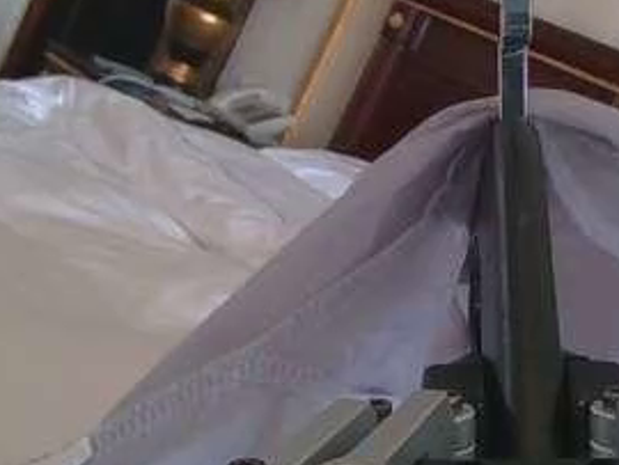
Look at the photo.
Query: Need depth of the spot at (473, 44) from the camera. Round it.
Result: 2.3 m
Query: Between the spot at (53, 216) and the spot at (196, 218), which is nearer the lens?
Result: the spot at (53, 216)
Query: Calculate the distance from the spot at (74, 40) to the spot at (257, 216). Round it.
Result: 2.7 m
Query: Guess how far the spot at (257, 216) is from the lens. Round it.
Result: 1.3 m
Query: Find the depth of the spot at (74, 40). Round it.
Result: 3.8 m
Query: Where along the depth axis is the spot at (315, 40), counting from the camera? Round it.
Result: 2.7 m
